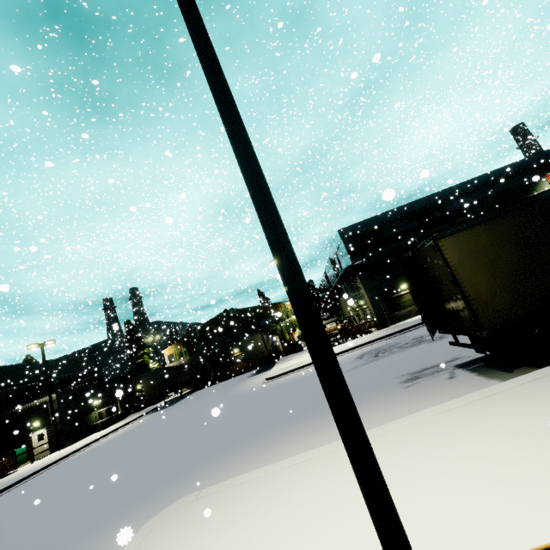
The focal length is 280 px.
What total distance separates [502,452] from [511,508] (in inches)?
43.6

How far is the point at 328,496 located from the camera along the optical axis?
437cm

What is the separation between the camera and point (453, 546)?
2.83 m

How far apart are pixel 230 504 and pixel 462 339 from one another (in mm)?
11772

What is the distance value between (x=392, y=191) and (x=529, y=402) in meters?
4.66

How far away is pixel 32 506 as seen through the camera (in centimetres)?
1112

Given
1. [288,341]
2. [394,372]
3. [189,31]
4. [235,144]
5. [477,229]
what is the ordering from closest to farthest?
[235,144], [189,31], [477,229], [394,372], [288,341]

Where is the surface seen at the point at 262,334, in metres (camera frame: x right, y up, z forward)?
(-1.38, -6.61, 30.45)

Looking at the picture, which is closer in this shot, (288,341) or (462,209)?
(462,209)

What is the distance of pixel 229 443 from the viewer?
977 centimetres

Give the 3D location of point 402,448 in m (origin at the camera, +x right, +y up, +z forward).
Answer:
(2.29, -3.11, 4.95)

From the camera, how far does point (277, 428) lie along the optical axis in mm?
9508

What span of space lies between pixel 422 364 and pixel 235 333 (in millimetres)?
38074

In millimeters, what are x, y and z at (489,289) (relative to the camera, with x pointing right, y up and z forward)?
(5433, -359, 6969)

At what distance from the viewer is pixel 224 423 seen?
13117 millimetres

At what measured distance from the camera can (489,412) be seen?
5.05m

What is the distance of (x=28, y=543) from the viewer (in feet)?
24.9

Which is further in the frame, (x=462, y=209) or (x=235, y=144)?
(x=462, y=209)

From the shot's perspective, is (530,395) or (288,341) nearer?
(530,395)

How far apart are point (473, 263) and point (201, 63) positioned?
7.57 m

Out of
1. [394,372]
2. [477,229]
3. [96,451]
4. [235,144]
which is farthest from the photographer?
[96,451]

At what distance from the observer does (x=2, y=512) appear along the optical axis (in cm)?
1191

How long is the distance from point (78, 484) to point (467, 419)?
15.3 metres
